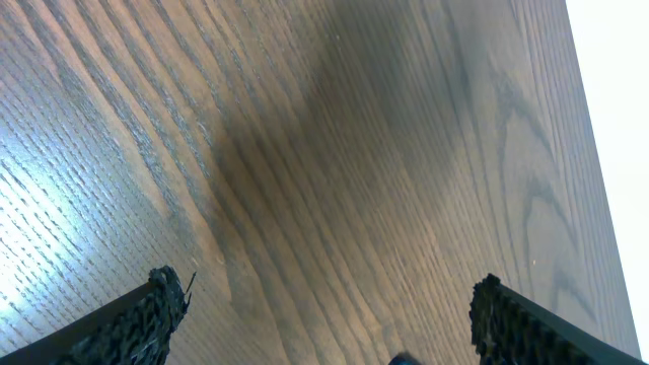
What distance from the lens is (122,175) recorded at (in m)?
0.158

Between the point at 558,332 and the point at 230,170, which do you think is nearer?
the point at 558,332

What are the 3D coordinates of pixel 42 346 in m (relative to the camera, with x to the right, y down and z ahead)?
(-0.053, 0.030, 0.060)

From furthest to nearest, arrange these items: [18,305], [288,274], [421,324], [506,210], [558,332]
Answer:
[506,210]
[421,324]
[288,274]
[18,305]
[558,332]

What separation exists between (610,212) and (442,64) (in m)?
0.282

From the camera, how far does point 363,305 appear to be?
0.229 meters

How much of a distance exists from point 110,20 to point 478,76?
23.6 cm

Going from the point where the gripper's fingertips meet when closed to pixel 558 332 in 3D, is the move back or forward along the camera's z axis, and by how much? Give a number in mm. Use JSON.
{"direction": "back", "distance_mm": 29}

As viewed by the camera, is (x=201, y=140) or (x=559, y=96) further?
(x=559, y=96)

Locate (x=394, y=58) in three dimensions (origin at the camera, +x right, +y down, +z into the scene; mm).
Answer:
(45, -82, 215)

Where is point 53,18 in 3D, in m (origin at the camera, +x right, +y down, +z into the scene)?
(-0.117, -0.070, 0.140)

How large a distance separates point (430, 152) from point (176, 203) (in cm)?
17.0

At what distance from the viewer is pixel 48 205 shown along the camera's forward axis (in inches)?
5.78

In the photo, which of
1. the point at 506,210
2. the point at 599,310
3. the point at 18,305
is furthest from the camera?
the point at 599,310

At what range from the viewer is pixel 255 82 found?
0.179 meters

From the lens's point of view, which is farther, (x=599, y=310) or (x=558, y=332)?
(x=599, y=310)

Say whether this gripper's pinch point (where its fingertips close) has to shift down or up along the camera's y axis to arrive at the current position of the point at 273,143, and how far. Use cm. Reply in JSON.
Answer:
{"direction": "up", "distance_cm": 5.6}

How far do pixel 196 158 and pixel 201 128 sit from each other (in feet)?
0.053

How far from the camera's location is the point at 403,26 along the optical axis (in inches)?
8.46

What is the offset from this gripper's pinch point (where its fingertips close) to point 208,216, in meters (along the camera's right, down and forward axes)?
(-0.063, -0.016, 0.082)

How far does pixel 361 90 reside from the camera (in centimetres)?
20.8

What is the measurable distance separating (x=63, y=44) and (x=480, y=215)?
28.4 centimetres

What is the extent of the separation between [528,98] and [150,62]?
0.282 m

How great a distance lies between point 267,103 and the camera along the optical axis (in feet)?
0.602

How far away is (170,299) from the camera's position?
95 mm

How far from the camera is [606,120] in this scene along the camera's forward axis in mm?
304

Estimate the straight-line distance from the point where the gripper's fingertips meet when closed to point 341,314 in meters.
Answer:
0.139
